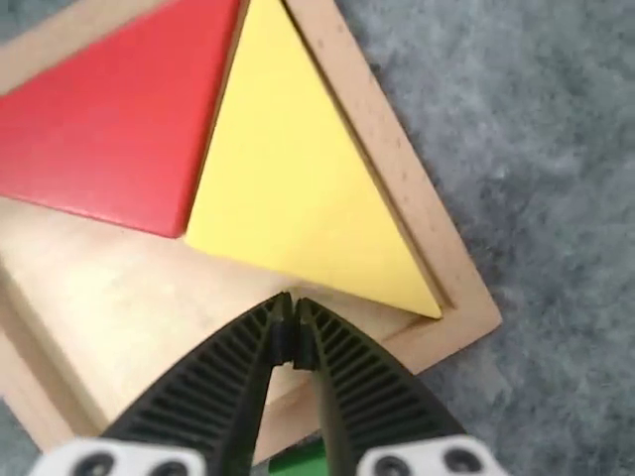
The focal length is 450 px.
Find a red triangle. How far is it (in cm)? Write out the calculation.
Position in the image: (104, 133)
Endpoints: (37, 77), (209, 120)
Span in the image = √((209 − 37)² + (120 − 77)²) = 177 px
Real span ≈ 4.2 cm
Distance = focal length × real span / span in the image = 450 × 4.2 / 177 = 10.7 cm
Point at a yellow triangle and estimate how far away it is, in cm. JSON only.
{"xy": [290, 202], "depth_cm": 11.4}
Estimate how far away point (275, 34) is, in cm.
11.0
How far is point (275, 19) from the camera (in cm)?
10.9
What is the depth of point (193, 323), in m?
0.121
